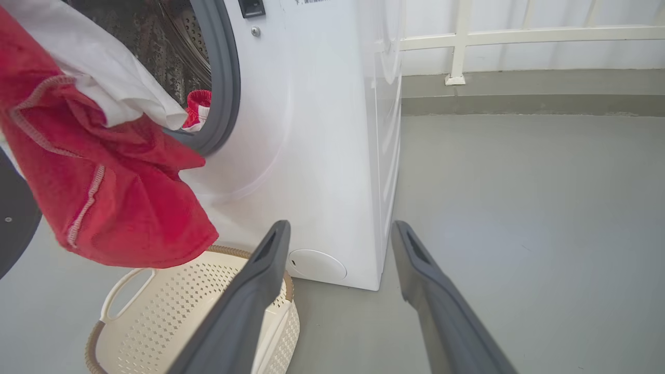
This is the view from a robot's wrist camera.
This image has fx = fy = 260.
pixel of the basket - (171, 312)
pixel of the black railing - not found
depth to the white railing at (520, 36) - 75 cm
